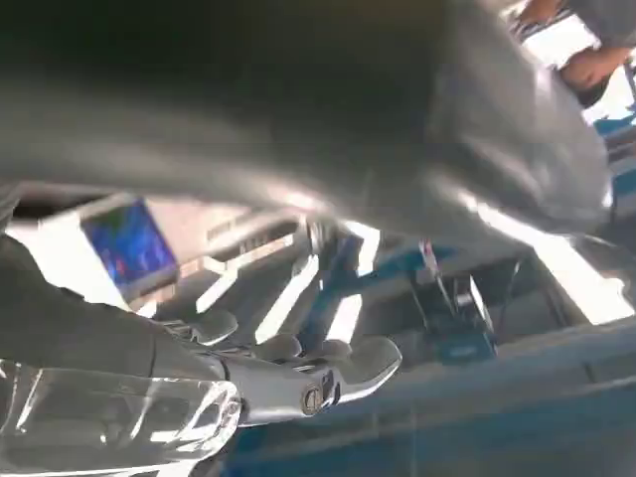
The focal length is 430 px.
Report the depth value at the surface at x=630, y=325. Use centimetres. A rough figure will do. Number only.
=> 213
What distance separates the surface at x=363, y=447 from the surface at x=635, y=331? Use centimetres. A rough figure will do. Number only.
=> 146
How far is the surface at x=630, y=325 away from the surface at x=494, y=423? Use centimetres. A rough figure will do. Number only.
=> 81
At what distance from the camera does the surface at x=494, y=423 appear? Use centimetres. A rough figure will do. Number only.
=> 207
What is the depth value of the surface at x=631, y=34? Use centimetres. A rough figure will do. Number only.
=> 173
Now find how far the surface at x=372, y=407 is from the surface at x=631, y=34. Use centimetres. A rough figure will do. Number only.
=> 216
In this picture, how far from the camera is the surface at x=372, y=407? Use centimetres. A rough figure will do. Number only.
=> 255
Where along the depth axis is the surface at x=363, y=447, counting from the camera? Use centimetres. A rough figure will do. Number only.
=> 235
